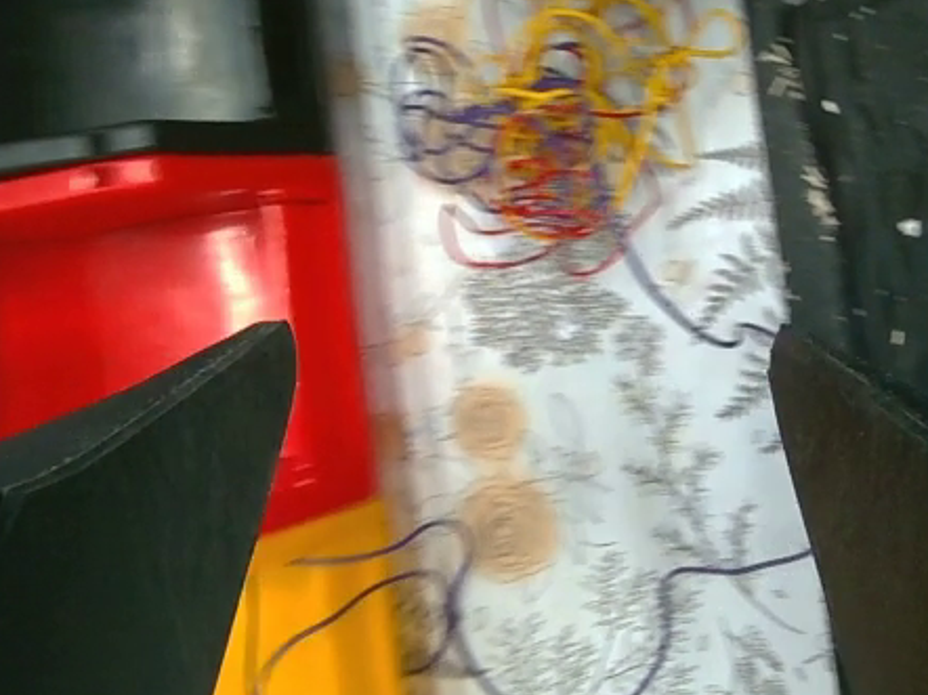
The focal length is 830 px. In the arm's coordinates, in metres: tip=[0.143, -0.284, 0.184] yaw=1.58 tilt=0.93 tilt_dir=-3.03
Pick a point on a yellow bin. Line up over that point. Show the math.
Yellow bin: pixel (334, 691)
Where the gripper would land: (597, 317)
Error right in the image ≈ -0.084 m
Error up in the image ≈ -0.124 m
Image right, in the arm's axes = (cos(yaw), sin(yaw)) = (cos(1.58), sin(1.58)) = (-0.009, 1.000)
Image up, in the arm's axes = (-sin(yaw), cos(yaw)) = (-1.000, -0.009)
Move = error right × image right + error up × image up = -0.084 × (-0.009, 1.000) + (-0.124) × (-1.000, -0.009) = (0.125, -0.083) m
Goal = tip + move = (0.143, -0.284) + (0.125, -0.083) = (0.268, -0.367) m
Length of the move = √(0.125² + (-0.083)²) = 0.150 m
Lined up to begin with (within 0.02 m)? 0.150 ≥ 0.02, so no
